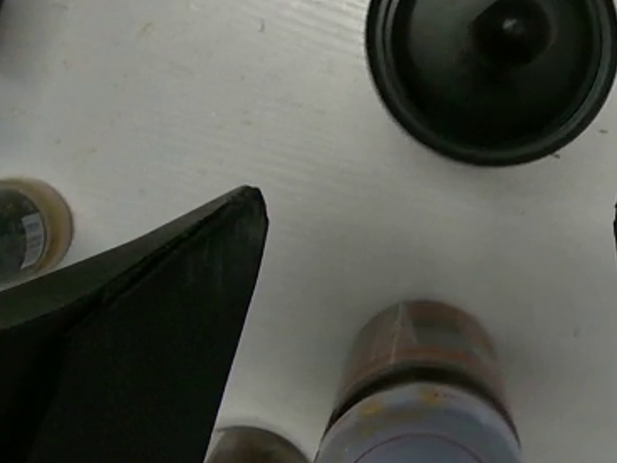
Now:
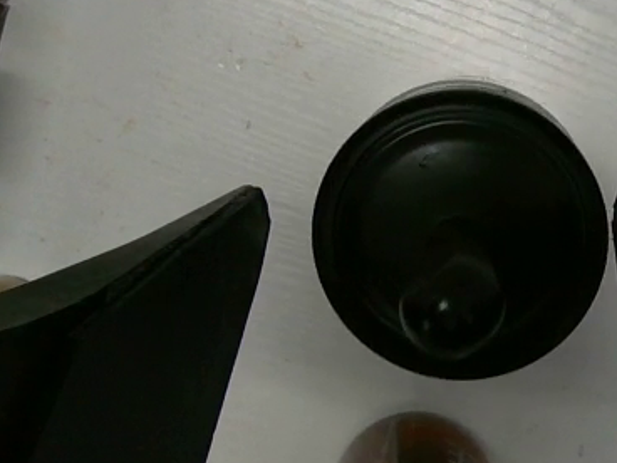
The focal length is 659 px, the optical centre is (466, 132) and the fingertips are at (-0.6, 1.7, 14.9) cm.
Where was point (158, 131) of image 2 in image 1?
[174, 35]
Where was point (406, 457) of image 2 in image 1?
[419, 320]
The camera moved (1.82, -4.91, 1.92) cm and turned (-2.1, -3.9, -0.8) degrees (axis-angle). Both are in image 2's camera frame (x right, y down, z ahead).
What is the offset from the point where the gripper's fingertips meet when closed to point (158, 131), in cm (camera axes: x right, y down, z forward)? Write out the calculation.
In image 1: (174, 35)
Lens distortion: small
Corrected for the turn = (174, 35) rotated by (2.1, 3.9, 0.8) degrees = (226, 9)
Parallax in y = 9 − 131 = -122 px
Pixels from centre = 9 − 132 = -123 px
Depth = (focal length × move down − pixels from centre × move ahead) ÷ parallax = (659 × (-4.91) − (-123) × 1.92) ÷ (-122) = (-3235.69 − (-236.16)) ÷ (-122) = -2999.53 ÷ (-122) = 24.6 cm
Right of the camera = (x − centre x) × depth ÷ focal length = (158 − 466) × 24.6 ÷ 659 = -11.5 cm
Down from the camera = (y − centre y) × depth ÷ focal length = (131 − 132) × 24.6 ÷ 659 = 0.0 cm
From the fingertips = (right, down, depth) − fingertips = (-11.5, 0.0, 24.6) − (-0.6, 1.7, 14.9) = (-10.9, -1.7, 9.7) cm
Between the fingers? no
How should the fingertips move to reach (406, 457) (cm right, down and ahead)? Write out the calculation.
In image 1: (419, 320)
Lens distortion: small
Corrected for the turn = (419, 320) rotated by (2.1, 3.9, 0.8) degrees = (462, 293)
Parallax in y = 293 − 457 = -164 px
Pixels from centre = 293 − 132 = 161 px
Depth = (focal length × move down − pixels from centre × move ahead) ÷ parallax = (659 × (-4.91) − 161 × 1.92) ÷ (-164) = (-3235.69 − 309.12) ÷ (-164) = -3544.81 ÷ (-164) = 21.6 cm
Right of the camera = (x − centre x) × depth ÷ focal length = (406 − 466) × 21.6 ÷ 659 = -2.0 cm
Down from the camera = (y − centre y) × depth ÷ focal length = (457 − 132) × 21.6 ÷ 659 = 10.7 cm
From the fingertips = (right, down, depth) − fingertips = (-2.0, 10.7, 21.6) − (-0.6, 1.7, 14.9) = (-1.4, 9.0, 6.7) cm
Between the fingers? no
